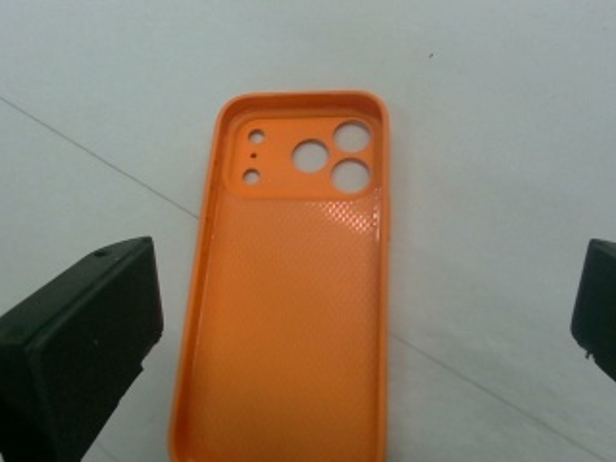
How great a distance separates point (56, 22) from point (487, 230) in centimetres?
26.0

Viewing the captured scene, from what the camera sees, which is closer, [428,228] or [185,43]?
[428,228]

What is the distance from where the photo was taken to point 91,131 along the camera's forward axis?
0.213 m

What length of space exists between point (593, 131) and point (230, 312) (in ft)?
0.559

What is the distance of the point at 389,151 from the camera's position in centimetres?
18.3

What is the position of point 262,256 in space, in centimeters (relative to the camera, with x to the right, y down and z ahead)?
(-1.8, 1.1, 17.4)

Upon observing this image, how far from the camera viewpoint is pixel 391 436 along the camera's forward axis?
0.145 meters

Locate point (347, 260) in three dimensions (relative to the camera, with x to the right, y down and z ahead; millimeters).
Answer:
(16, 12, 168)

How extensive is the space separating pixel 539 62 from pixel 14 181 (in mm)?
257

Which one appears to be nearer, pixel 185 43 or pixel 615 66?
pixel 615 66

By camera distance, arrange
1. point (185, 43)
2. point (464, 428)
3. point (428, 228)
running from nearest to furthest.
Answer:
1. point (464, 428)
2. point (428, 228)
3. point (185, 43)

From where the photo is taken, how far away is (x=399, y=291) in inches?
6.36

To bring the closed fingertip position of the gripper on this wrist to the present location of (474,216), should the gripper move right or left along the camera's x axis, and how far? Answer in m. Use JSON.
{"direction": "right", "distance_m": 0.054}

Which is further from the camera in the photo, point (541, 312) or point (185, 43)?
point (185, 43)

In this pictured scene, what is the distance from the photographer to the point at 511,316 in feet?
0.497

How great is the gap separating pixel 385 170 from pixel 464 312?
65 millimetres

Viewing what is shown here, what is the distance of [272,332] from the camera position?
163mm

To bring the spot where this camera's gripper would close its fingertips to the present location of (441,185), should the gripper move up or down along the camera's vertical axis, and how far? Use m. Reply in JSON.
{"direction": "up", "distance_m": 0.025}

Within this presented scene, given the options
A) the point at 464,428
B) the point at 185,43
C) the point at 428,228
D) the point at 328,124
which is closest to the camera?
the point at 464,428

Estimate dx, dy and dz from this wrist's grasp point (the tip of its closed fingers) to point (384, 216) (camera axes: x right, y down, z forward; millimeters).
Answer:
(17, -12, 58)

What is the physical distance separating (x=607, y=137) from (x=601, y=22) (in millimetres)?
64

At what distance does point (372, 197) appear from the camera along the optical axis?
0.176 meters

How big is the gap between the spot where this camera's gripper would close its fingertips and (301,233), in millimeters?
66

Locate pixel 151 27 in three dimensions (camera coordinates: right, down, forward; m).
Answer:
(-0.086, -0.112, 0.232)

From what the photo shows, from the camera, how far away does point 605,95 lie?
0.582 ft

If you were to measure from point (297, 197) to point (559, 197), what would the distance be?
107 millimetres

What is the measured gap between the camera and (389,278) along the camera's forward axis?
16.4cm
